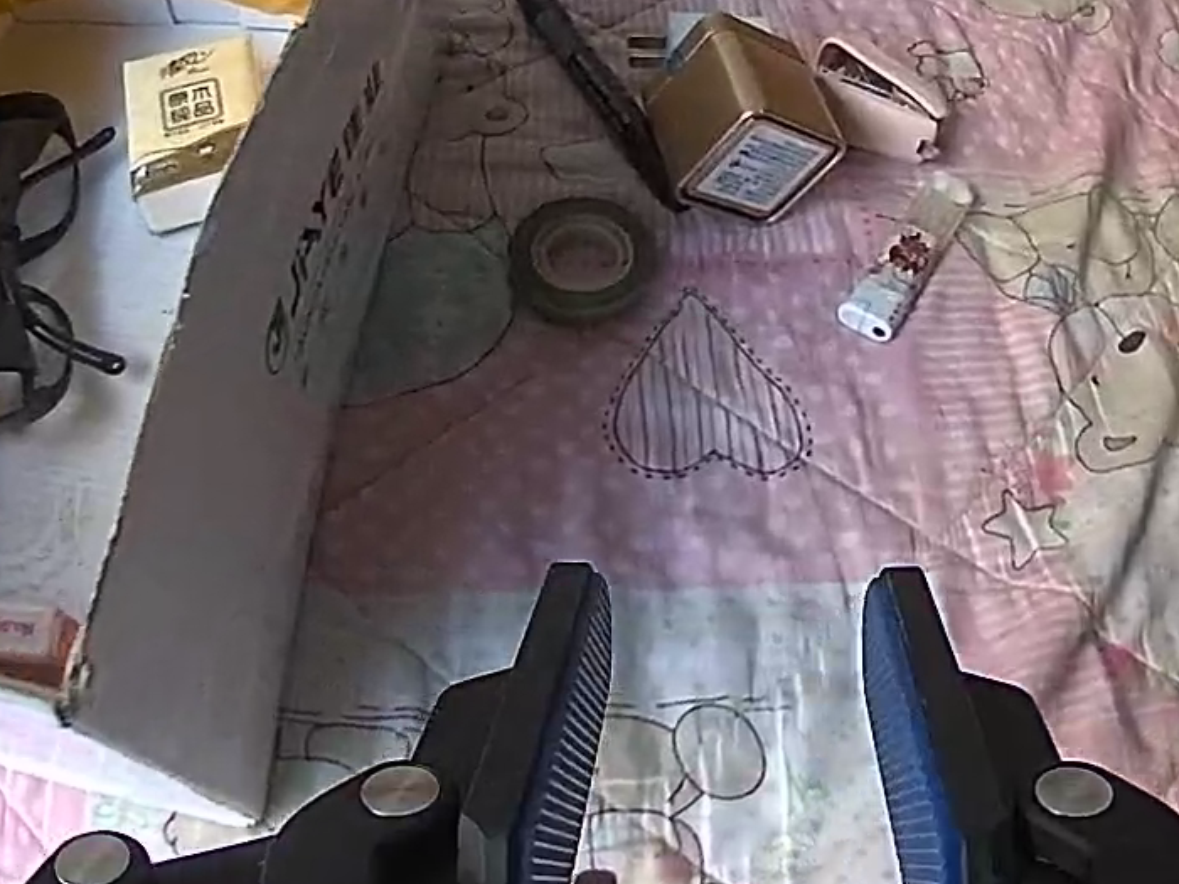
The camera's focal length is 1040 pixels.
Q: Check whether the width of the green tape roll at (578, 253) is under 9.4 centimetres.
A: yes
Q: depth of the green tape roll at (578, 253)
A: roughly 13.3 inches
